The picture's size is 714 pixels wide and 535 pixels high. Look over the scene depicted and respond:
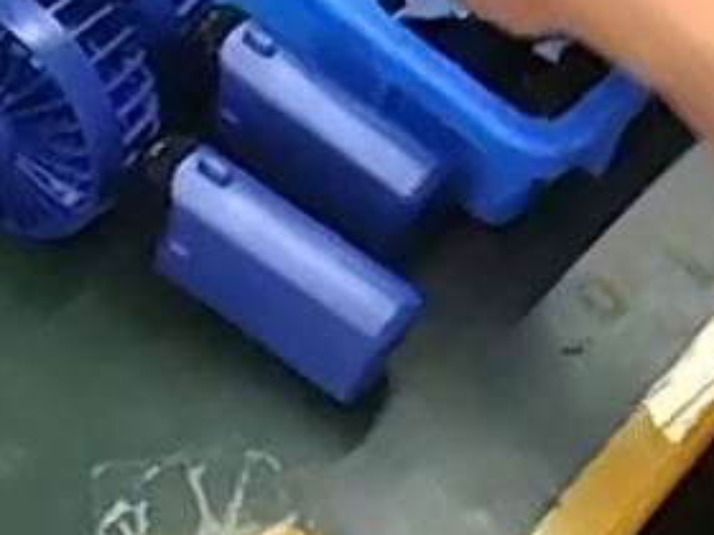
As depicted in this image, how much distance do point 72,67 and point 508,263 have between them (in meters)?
0.158

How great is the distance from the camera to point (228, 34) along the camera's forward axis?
0.467 m

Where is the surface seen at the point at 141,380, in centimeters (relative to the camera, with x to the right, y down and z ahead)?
(-6.6, 3.5, 45.5)

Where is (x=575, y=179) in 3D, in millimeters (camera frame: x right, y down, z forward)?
(70, -29, 501)

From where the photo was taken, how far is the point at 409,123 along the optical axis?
0.473m

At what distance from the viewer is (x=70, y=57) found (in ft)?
1.395

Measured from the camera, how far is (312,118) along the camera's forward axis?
0.470 meters

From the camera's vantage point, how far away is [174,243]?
17.34 inches

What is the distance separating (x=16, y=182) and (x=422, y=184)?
0.125m

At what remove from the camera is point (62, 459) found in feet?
1.436

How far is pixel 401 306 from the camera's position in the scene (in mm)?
435

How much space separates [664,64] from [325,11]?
0.115m

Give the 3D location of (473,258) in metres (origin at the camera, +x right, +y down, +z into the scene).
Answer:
(0.037, -0.003, 0.494)

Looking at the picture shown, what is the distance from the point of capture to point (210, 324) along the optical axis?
18.25 inches

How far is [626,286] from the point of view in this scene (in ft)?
1.623
